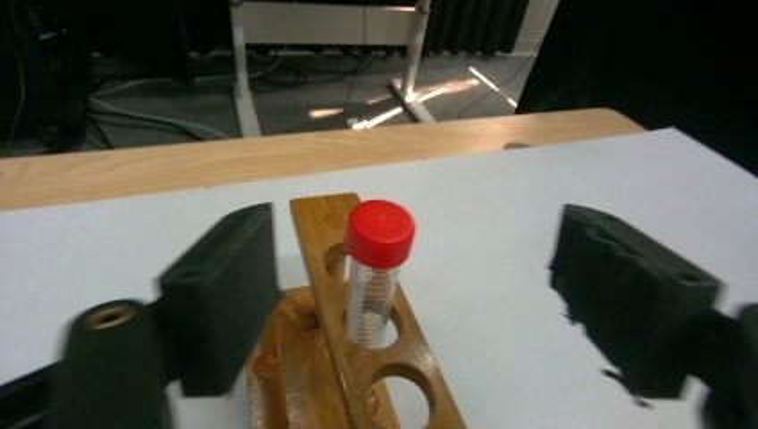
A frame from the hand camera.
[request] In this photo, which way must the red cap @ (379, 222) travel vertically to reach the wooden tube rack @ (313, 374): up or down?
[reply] down
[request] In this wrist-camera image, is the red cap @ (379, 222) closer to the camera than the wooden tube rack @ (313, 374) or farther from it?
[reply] closer
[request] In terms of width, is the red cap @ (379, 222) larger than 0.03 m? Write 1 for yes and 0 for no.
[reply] 0
